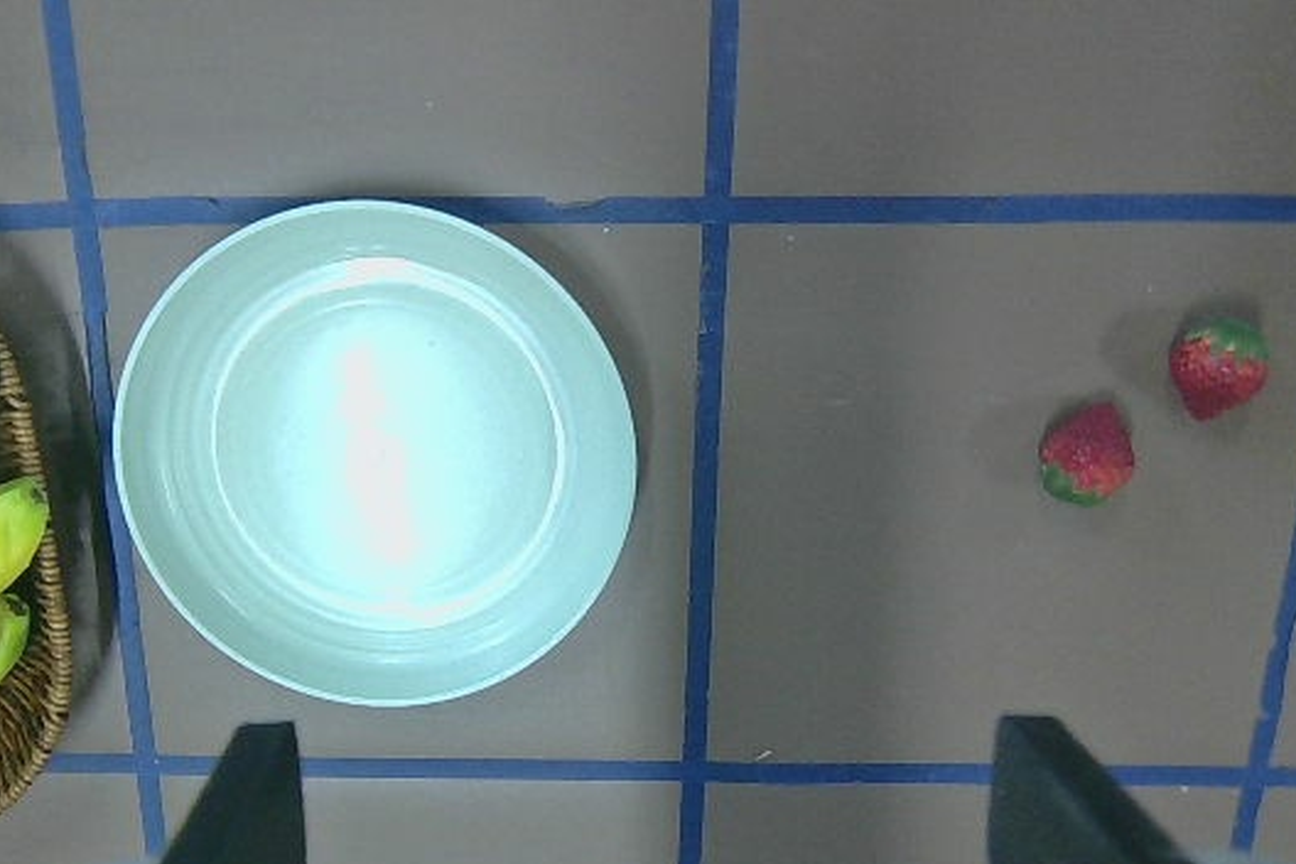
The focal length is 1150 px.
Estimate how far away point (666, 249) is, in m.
0.43
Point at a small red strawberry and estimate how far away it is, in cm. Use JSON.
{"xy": [1221, 357], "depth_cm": 41.3}
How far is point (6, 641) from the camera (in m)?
0.43
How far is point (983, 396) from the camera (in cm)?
44.2
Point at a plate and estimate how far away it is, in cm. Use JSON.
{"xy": [376, 433], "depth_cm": 44.5}
